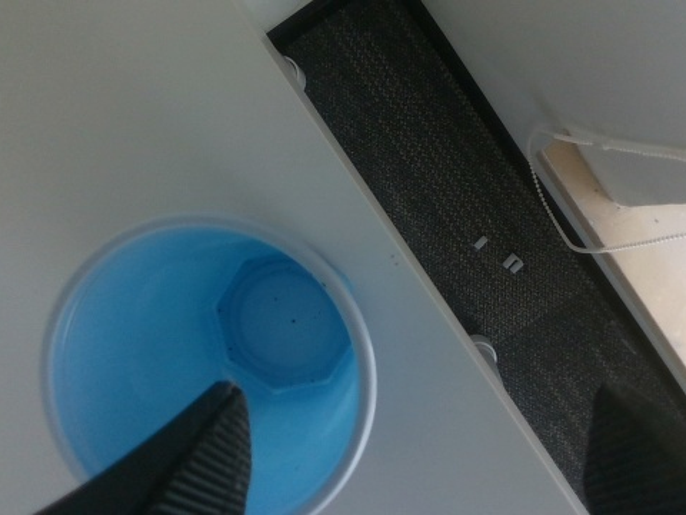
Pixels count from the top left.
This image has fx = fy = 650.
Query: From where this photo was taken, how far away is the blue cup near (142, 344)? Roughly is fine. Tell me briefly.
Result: Roughly 7 inches from the viewpoint.
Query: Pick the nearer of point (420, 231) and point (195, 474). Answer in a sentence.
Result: Point (195, 474) sits closer.
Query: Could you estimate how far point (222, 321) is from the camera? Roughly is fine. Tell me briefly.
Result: Around 9 inches.
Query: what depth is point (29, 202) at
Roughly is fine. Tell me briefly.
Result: About 9 inches from the camera.
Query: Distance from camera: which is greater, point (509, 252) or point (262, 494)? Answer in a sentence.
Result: Point (509, 252) is deeper.
